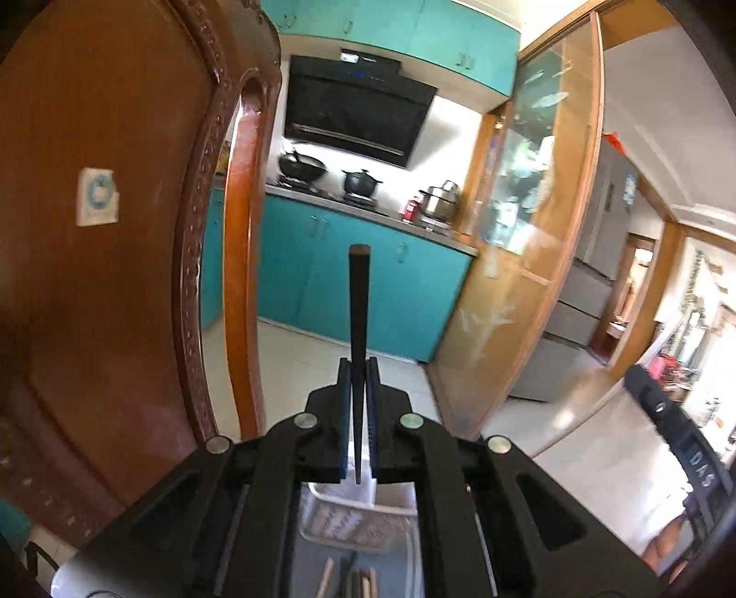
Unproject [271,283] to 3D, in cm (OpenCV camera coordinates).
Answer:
(-48.9, -8.0, 158.4)

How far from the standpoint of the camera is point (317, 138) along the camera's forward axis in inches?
65.79

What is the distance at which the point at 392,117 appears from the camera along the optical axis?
1501mm

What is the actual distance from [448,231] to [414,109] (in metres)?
0.872

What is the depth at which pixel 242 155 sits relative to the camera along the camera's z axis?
0.229 m

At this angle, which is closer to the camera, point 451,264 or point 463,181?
point 451,264

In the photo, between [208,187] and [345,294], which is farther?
[345,294]

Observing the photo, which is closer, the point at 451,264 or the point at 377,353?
the point at 451,264

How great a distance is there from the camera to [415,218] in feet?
6.174

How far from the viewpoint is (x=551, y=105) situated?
2.826 ft

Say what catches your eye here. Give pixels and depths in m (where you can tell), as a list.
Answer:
- dark chopstick [358,294]
- white slatted basket [340,529]: 0.279 m

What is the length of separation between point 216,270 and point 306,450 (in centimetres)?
141.8

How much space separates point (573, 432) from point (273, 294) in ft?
7.518

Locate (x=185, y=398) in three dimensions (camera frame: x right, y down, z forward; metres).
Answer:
(-0.127, 0.076, 0.173)

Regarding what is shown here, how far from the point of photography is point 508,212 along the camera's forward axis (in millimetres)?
1238

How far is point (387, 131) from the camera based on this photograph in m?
1.592

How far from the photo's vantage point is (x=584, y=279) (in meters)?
1.344

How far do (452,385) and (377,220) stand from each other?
949 mm
